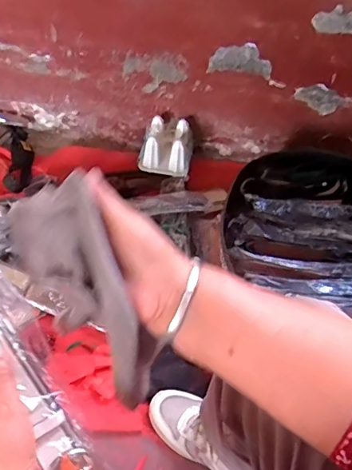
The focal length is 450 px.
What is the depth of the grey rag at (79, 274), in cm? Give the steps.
Edges: (39, 190), (139, 404)
Physical span ~ 19.8 cm
Span in pixels = sqrt((139 - 39)**2 + (404 - 190)**2) = 236 px
Depth = focal length * physical span / span in pixels = 450 * 19.8 / 236 = 37.8 cm
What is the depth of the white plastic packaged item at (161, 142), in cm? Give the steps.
Edges: (160, 116), (160, 174)
Physical span ~ 14.1 cm
Span in pixels = 174 - 116 = 58 px
Depth = focal length * physical span / span in pixels = 450 * 14.1 / 58 = 109.4 cm
